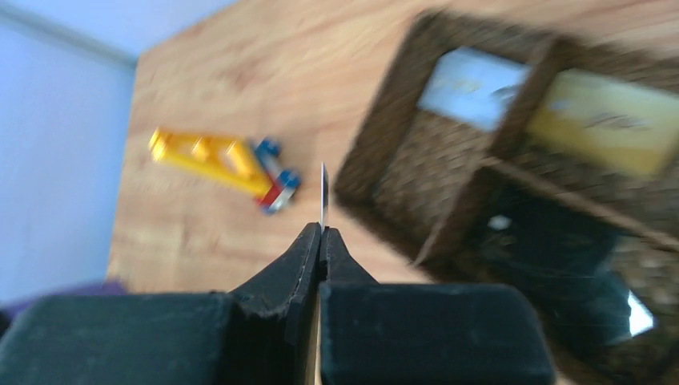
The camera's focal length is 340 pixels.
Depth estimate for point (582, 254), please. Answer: 252 millimeters
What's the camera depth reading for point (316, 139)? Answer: 442 millimeters
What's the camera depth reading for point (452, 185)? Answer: 326 millimeters
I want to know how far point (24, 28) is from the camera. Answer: 710 millimeters
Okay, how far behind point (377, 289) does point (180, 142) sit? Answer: 327 millimeters
